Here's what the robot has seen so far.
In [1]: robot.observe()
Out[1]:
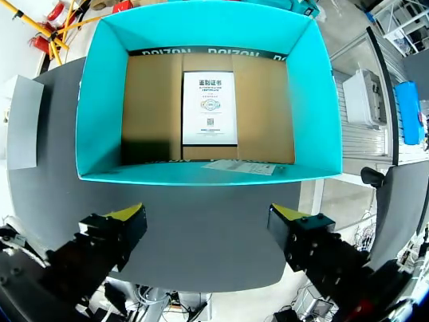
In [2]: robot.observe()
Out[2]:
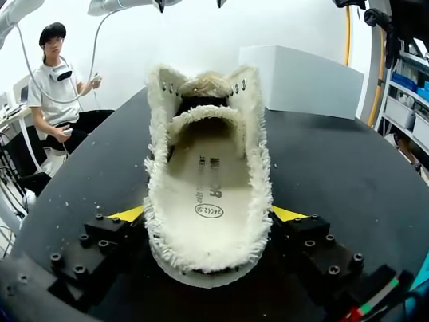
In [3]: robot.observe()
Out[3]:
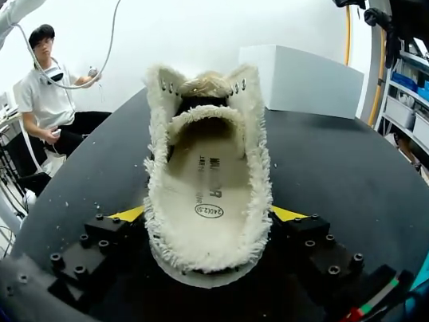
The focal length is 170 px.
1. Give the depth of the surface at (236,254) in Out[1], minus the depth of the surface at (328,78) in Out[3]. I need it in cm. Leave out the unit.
8.9
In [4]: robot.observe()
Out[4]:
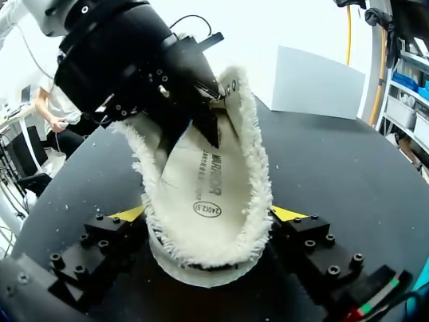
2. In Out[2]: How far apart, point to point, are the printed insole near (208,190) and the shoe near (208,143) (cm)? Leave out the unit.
6.1
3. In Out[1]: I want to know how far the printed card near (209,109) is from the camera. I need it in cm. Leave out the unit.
33.8
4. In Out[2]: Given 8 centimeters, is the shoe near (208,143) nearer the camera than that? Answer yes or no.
No.
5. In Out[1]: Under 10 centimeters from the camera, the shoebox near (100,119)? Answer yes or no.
No.
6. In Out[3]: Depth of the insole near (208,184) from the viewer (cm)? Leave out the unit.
12.4
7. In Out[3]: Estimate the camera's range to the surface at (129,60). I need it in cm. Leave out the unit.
116.4
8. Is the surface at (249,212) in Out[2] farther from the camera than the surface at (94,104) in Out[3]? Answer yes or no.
No.
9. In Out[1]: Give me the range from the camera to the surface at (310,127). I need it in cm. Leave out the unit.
28.5
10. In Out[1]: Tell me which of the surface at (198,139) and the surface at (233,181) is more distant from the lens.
surface at (198,139)
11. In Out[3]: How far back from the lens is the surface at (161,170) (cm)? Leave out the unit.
9.0
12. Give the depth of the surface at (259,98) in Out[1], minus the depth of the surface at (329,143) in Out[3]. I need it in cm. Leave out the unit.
11.3
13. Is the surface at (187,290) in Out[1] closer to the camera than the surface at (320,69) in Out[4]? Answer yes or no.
No.
